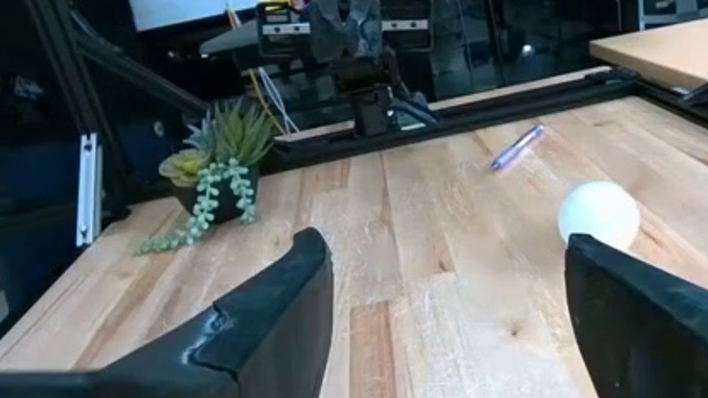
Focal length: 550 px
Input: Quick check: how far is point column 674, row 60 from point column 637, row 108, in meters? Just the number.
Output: 0.179
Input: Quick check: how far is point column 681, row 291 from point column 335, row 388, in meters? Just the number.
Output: 0.310
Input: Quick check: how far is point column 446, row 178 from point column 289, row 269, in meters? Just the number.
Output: 0.555
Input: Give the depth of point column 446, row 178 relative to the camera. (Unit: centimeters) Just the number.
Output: 63.3
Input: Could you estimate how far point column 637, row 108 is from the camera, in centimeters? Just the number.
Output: 69.5
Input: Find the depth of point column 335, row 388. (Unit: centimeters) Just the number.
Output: 36.1
